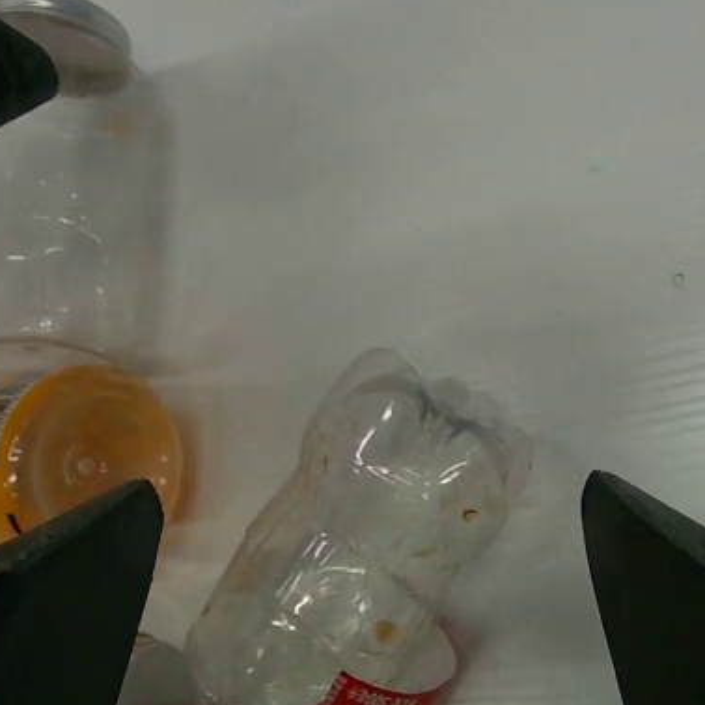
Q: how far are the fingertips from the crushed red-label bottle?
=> Approx. 56 millimetres
